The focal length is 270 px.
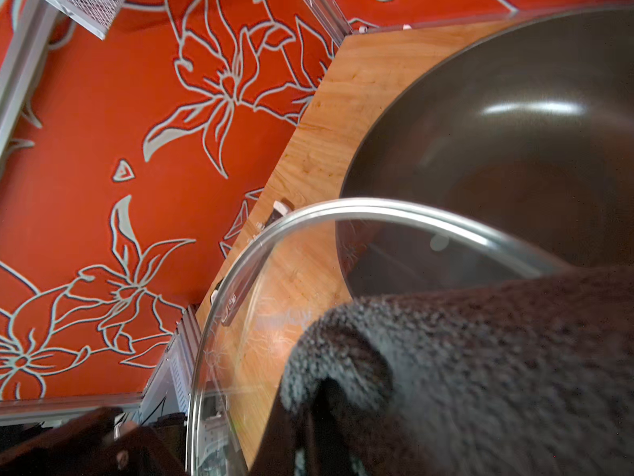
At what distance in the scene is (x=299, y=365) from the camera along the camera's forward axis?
3.00 inches

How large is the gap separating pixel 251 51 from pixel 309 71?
0.148 metres

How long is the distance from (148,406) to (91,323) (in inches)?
10.36

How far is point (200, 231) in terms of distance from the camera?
25.10 inches

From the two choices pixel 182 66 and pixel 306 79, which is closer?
pixel 182 66

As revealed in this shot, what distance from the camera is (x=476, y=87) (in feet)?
0.994

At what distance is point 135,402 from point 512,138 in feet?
3.171

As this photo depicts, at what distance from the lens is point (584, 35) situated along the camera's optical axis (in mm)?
235

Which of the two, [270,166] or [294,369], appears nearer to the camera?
[294,369]

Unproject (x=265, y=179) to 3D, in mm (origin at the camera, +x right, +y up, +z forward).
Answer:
(-134, 141, 681)

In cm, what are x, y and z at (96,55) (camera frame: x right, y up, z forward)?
(-35.8, 27.7, 40.7)

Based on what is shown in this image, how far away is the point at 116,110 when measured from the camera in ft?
1.481

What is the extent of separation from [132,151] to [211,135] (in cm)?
15.3

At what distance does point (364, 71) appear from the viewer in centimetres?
52.0

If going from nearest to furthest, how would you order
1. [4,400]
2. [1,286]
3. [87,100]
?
[87,100]
[1,286]
[4,400]

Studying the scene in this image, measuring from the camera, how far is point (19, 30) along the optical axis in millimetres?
341

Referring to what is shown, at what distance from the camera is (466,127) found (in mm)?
321

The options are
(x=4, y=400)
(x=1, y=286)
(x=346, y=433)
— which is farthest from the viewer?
(x=4, y=400)

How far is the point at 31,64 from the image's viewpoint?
357 mm

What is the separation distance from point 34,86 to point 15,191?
0.541ft

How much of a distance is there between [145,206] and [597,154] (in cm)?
67.4

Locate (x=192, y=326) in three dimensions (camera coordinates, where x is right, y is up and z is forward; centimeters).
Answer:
(-31.3, -20.4, 65.7)

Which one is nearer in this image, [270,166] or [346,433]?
[346,433]
